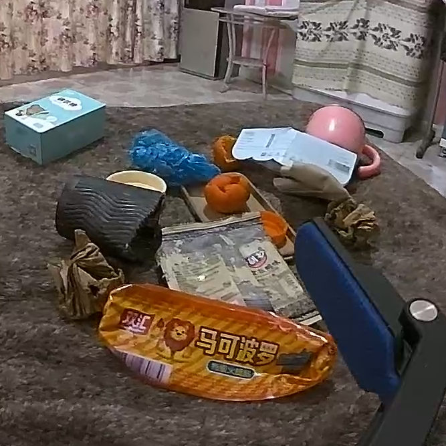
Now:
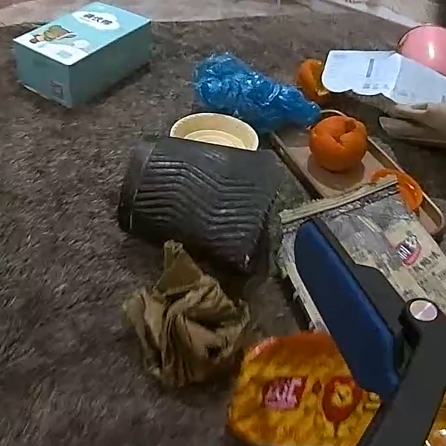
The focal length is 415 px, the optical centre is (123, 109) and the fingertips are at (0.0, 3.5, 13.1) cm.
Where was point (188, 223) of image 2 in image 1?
[93, 223]
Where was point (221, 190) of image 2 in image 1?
[116, 206]
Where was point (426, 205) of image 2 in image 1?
[290, 235]
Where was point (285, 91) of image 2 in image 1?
[192, 156]
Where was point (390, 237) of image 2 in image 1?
[243, 249]
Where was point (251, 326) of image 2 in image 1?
[121, 280]
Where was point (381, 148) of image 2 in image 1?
[267, 198]
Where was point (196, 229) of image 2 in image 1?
[97, 226]
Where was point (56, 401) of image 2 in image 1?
[1, 321]
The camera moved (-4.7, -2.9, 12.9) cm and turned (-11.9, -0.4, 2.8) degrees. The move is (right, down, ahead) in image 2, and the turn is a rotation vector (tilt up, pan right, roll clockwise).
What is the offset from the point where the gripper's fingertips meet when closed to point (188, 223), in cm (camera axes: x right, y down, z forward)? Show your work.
Match in image 1: (93, 223)
Lens distortion: small
Without the rotation = (93, 223) rotated by (11.9, 0.4, -2.8) degrees = (100, 135)
Shift in x = 100 - 188 = -88 px
Pixels from centre = 100 - 123 = -23 px
Depth = (focal length * move right - pixels from centre * move ahead) / shift = (415 * (-4.7) - (-23) * 12.9) / (-88) = (-1950.5 - (-296.7)) / (-88) = -1653.8 / (-88) = 18.8 cm
Right of the camera ~ 3.1 cm
Down from the camera ~ 5.4 cm
From the fingertips = (right, down, depth) - fingertips = (3.1, 5.4, 18.8) - (0.0, 3.5, 13.1) = (3.1, 1.9, 5.7) cm
Would closing now pinch that exact spot? no
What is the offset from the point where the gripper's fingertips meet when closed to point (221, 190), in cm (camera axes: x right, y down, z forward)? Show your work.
Match in image 1: (116, 206)
Lens distortion: small
Without the rotation = (116, 206) rotated by (11.9, 0.4, -2.8) degrees = (122, 118)
Shift in x = 122 - 221 = -99 px
Pixels from centre = 122 - 123 = -1 px
Depth = (focal length * move right - pixels from centre * move ahead) / shift = (415 * (-4.7) - (-1) * 12.9) / (-99) = (-1950.5 - (-12.9)) / (-99) = -1937.6 / (-99) = 19.6 cm
Right of the camera ~ 4.8 cm
Down from the camera ~ 4.0 cm
From the fingertips = (right, down, depth) - fingertips = (4.8, 4.0, 19.6) - (0.0, 3.5, 13.1) = (4.8, 0.5, 6.5) cm
Would closing now pinch that exact spot? no
